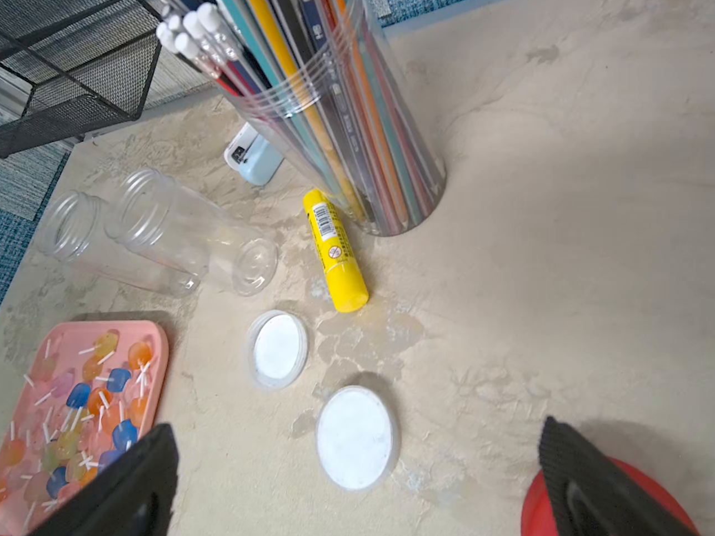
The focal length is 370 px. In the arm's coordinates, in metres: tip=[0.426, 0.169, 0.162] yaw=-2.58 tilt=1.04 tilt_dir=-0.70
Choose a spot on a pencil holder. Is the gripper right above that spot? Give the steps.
Pencil holder: pixel (332, 117)
Where the gripper would land: (480, 455)
Gap right in the picture ≈ -0.028 m
Gap up in the picture ≈ 0.139 m
Picture right, in the arm's axes = (cos(yaw), sin(yaw)) = (cos(-2.58), sin(-2.58)) = (-0.846, -0.533)
Picture up, in the arm's axes = (-sin(yaw), cos(yaw)) = (0.533, -0.846)
Move = gap right * picture right + gap up * picture up = -0.028 * (-0.846, -0.533) + 0.139 * (0.533, -0.846) = (0.098, -0.103) m
Target = tip + move = (0.426, 0.169) + (0.098, -0.103) = (0.524, 0.066) m
Length of the move = sqrt(0.098^2 + (-0.103)^2) = 0.142 m
Lined up (within 0.02 m)? 0.142 >= 0.02, so no
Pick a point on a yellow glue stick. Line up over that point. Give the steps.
Yellow glue stick: pixel (343, 276)
Where the gripper would land: (480, 455)
Gap right in the picture ≈ -0.076 m
Gap up in the picture ≈ 0.105 m
Picture right, in the arm's axes = (cos(yaw), sin(yaw)) = (cos(-2.58), sin(-2.58)) = (-0.846, -0.533)
Picture up, in the arm's axes = (-sin(yaw), cos(yaw)) = (0.533, -0.846)
Move = gap right * picture right + gap up * picture up = -0.076 * (-0.846, -0.533) + 0.105 * (0.533, -0.846) = (0.120, -0.048) m
Target = tip + move = (0.426, 0.169) + (0.120, -0.048) = (0.546, 0.121) m
Length of the move = sqrt(0.120^2 + (-0.048)^2) = 0.129 m
Lined up before the move (within 0.02 m)? 0.129 >= 0.02, so no
